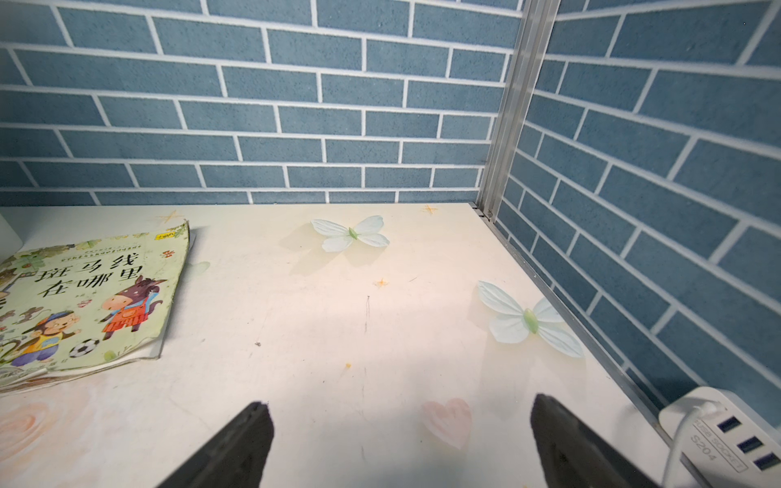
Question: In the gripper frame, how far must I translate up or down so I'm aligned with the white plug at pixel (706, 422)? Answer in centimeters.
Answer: down 11.2 cm

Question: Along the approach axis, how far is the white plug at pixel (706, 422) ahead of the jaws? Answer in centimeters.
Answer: 7.1 cm

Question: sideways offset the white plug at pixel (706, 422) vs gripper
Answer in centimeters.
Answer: right 23.6 cm

